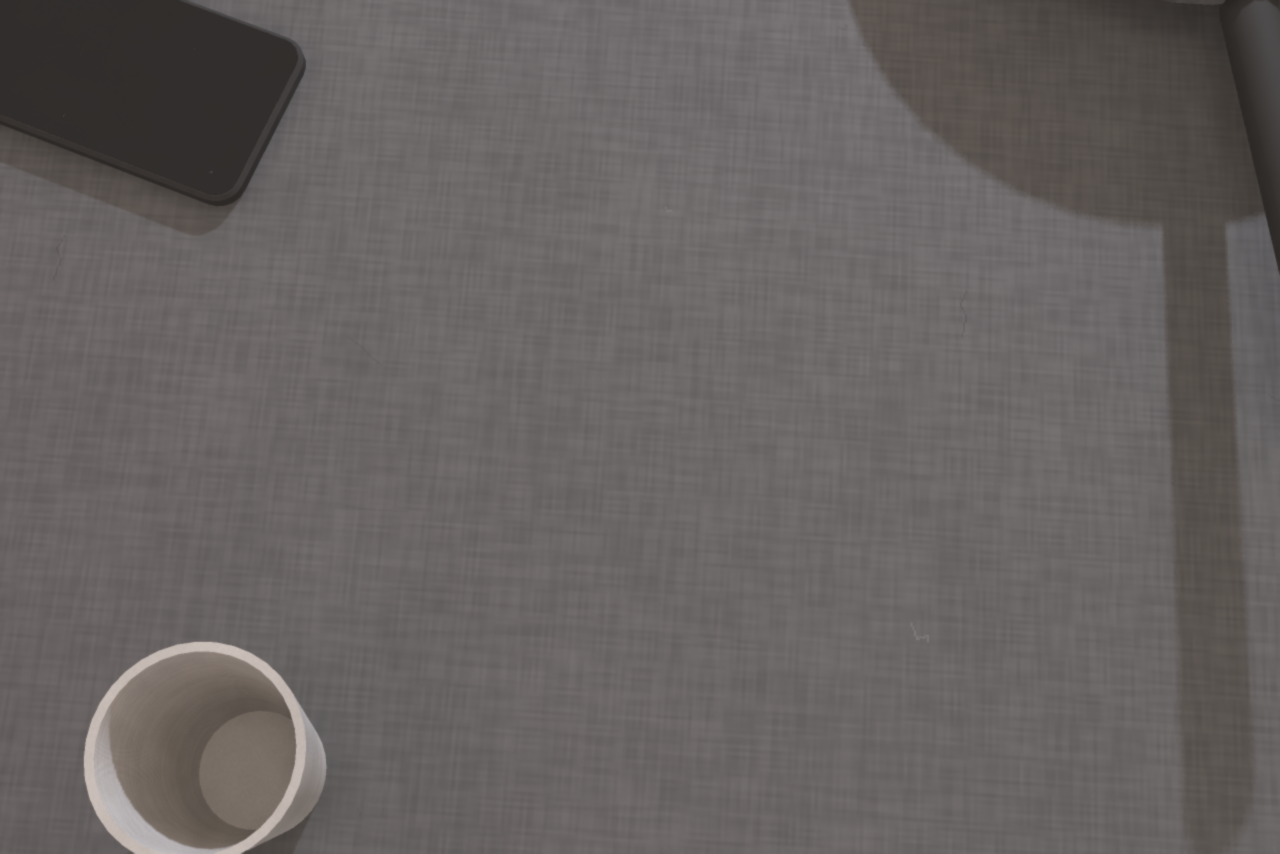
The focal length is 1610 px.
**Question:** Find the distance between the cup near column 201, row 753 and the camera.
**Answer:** 57.9 centimetres.

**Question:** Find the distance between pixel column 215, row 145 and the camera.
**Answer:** 63.9 centimetres.

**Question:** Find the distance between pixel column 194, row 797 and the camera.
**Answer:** 56.7 centimetres.

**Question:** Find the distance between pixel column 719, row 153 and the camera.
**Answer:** 64.8 centimetres.

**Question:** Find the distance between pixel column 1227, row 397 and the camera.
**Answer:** 62.1 centimetres.

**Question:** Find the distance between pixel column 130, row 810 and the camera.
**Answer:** 50.9 centimetres.

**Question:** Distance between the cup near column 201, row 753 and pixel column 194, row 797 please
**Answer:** It's about 1.8 centimetres.

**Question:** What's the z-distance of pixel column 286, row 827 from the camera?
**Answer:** About 53.8 centimetres from the camera.

